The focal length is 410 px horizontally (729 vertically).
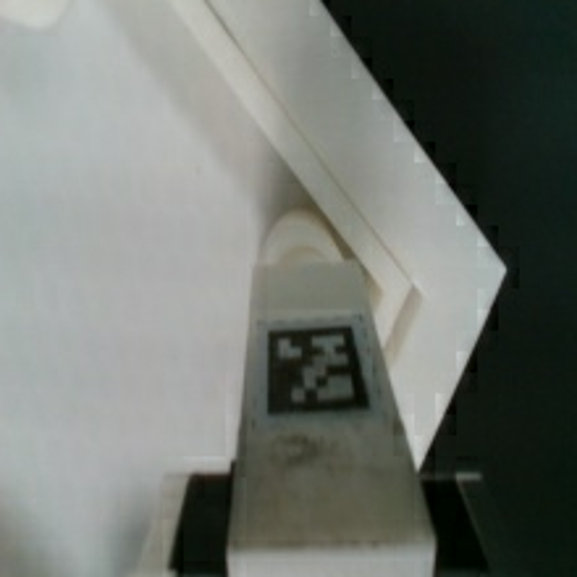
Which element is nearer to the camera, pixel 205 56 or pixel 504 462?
pixel 205 56

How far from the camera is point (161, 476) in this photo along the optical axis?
0.165 meters

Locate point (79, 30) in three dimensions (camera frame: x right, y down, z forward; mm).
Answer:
(-72, -51, 145)

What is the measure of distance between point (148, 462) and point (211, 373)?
0.032 metres

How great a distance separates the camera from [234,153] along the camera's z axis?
0.496 ft

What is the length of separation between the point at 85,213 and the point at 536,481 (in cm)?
18.9

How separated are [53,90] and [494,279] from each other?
15.5 cm

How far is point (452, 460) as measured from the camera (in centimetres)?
17.1

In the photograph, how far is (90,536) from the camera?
0.548 feet

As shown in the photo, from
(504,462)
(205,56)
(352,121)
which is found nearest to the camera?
(352,121)

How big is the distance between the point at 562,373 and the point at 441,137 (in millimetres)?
76

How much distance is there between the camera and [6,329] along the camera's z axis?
0.512 feet

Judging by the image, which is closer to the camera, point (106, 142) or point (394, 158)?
point (394, 158)

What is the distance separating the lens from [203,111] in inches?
5.87

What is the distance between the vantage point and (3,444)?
0.529 feet

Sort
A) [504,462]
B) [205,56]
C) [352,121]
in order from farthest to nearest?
[504,462]
[205,56]
[352,121]

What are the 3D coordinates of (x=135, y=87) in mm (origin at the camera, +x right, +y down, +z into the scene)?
(-54, -40, 148)

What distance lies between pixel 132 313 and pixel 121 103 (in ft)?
0.141

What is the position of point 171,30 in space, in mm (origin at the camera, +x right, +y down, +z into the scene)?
(-41, -51, 146)

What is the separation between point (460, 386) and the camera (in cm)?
16.8

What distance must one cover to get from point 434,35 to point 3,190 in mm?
159

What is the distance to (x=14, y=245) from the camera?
0.500 feet

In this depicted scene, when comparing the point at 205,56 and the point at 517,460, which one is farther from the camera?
the point at 517,460
